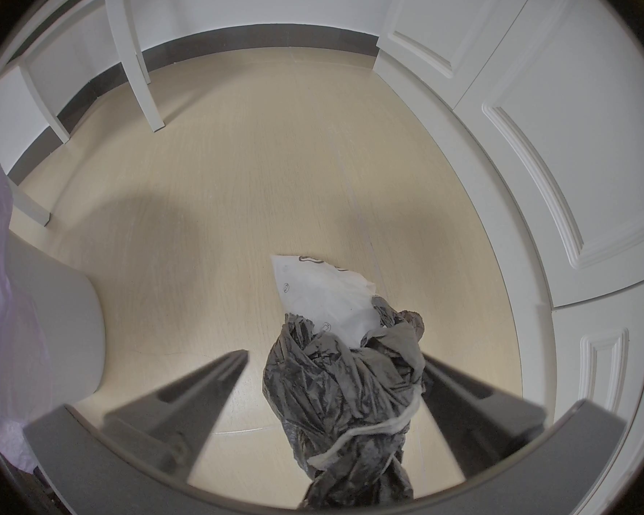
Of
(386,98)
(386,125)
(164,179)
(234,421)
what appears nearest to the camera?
(234,421)

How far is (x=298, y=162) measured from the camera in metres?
0.263

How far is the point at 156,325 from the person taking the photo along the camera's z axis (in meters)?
0.164

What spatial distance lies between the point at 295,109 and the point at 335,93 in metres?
0.131

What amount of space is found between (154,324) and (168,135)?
325mm

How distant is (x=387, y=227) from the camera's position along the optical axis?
25.0 centimetres

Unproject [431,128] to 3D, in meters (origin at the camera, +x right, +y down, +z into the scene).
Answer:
(0.255, -0.301, 0.346)

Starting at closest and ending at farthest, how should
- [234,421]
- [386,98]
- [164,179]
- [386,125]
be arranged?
1. [234,421]
2. [164,179]
3. [386,125]
4. [386,98]

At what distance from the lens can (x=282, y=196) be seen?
239 mm

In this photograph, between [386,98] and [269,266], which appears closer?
[269,266]

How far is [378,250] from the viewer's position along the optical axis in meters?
0.236

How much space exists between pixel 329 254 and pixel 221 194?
0.163 meters

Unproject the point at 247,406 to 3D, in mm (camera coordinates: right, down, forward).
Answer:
(-78, 154, 156)

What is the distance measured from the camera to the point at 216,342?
17.2cm

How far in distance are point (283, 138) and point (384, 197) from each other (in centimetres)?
18.9

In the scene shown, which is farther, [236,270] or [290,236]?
[290,236]

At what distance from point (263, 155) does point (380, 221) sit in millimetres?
199

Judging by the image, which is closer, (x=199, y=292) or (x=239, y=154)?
(x=199, y=292)

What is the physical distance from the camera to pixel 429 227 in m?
0.265

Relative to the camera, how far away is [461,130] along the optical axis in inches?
10.74

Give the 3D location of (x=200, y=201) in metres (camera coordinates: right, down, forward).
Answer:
(-0.162, -0.074, 0.218)

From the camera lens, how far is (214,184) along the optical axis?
22.9cm

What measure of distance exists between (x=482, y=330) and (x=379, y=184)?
283mm
